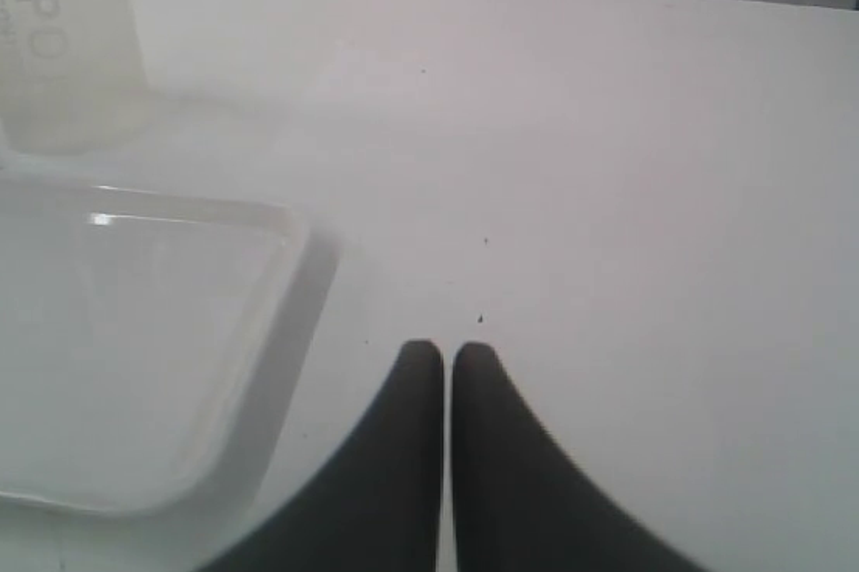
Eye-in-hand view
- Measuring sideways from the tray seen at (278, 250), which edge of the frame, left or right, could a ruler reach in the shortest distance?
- left
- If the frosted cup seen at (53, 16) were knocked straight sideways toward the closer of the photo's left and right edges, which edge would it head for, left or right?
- left
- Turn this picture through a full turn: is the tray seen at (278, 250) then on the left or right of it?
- left
